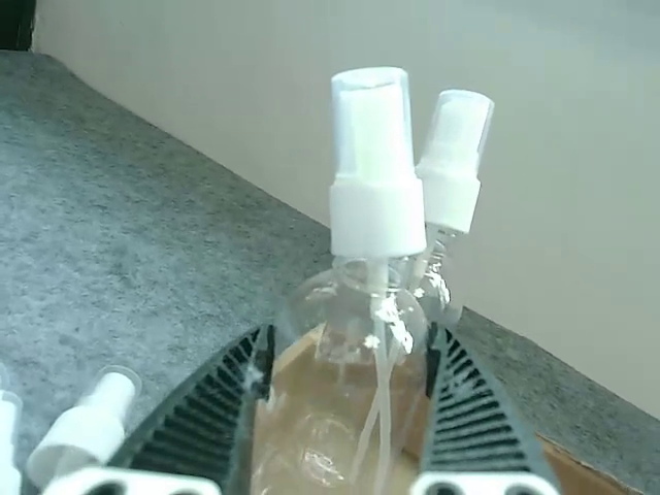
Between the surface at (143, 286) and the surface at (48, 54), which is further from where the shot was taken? It's the surface at (48, 54).
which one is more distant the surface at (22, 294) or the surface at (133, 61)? The farther one is the surface at (133, 61).
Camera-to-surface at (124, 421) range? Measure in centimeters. Estimated at 16.0 centimeters.
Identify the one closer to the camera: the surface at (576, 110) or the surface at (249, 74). Looks like the surface at (576, 110).
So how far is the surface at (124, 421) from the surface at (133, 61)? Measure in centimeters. Around 43.2 centimeters, point to point.
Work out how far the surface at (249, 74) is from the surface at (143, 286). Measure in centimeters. It's about 24.6 centimeters.
